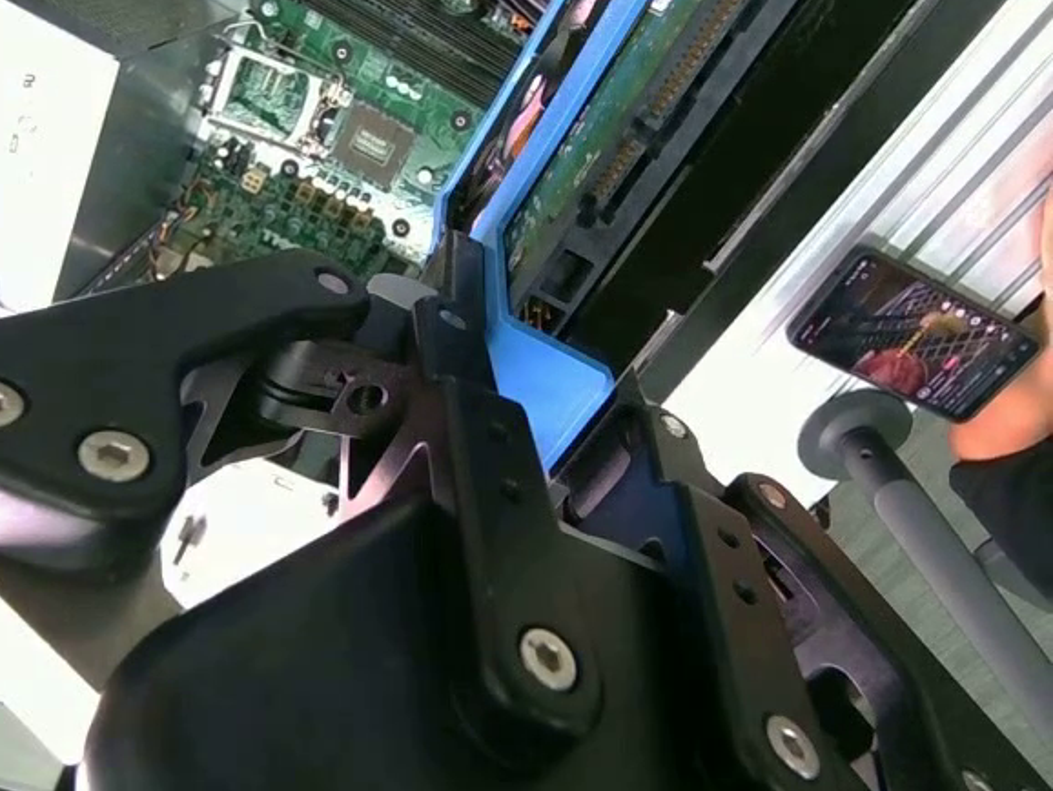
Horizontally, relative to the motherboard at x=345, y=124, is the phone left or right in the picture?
right

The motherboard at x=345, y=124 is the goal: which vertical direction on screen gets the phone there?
up

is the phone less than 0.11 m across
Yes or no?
yes

